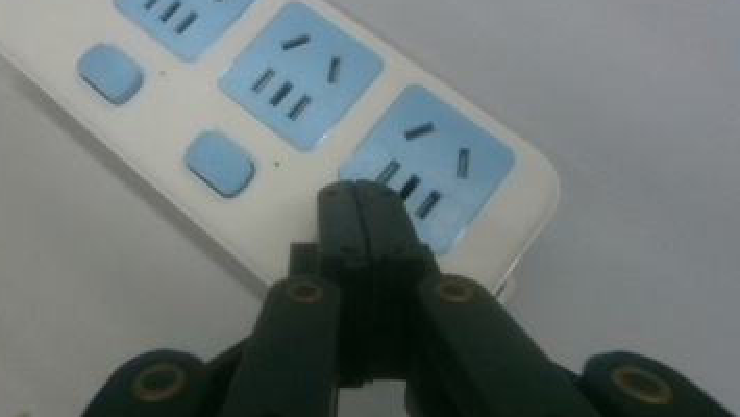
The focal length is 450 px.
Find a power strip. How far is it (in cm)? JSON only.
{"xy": [232, 86], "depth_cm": 12.3}
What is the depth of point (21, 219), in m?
0.148
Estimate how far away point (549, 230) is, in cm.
13.9
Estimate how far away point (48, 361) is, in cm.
13.8
